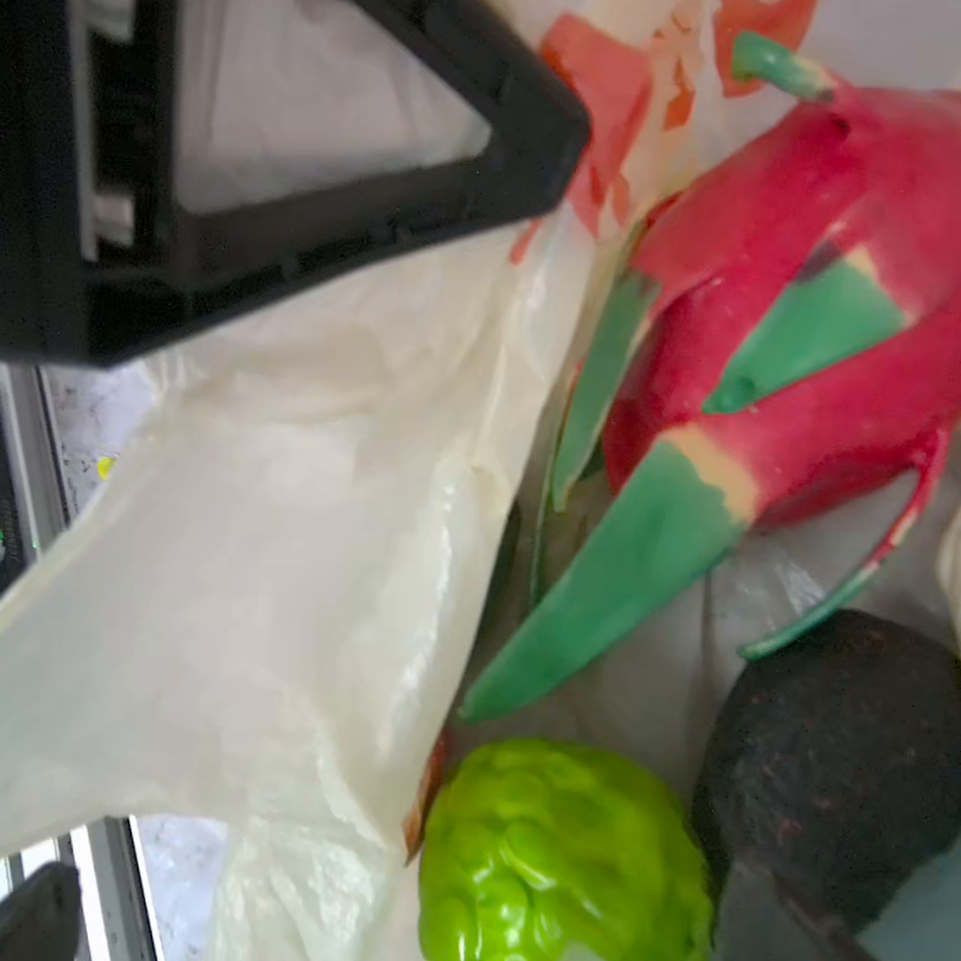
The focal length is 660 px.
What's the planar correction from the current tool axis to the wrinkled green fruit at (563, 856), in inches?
right 1.5, then down 1.9
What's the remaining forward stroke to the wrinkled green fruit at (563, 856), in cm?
4.2
